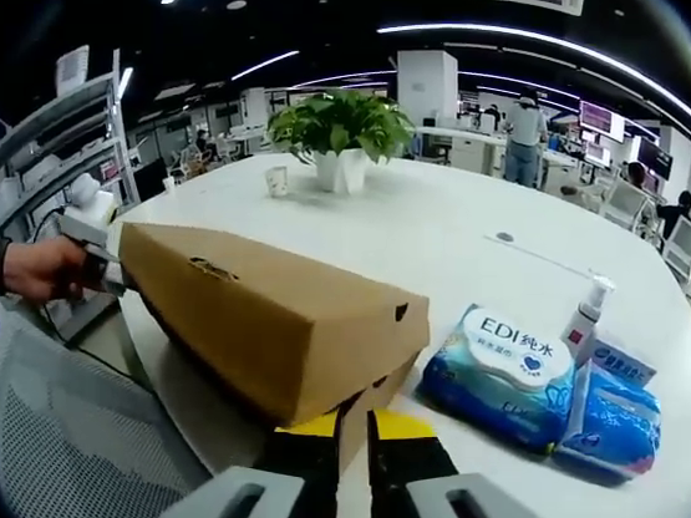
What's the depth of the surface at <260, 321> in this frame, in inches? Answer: Maybe 3.3 inches.
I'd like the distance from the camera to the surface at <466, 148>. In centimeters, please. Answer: It's 273.8 centimeters away.
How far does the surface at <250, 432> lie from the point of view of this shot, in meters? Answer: Estimated at 0.191 meters.
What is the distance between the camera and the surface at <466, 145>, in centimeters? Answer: Approximately 271.4 centimeters.
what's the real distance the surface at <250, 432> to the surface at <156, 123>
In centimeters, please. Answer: I get 688.8 centimeters.
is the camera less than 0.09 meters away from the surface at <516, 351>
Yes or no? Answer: no
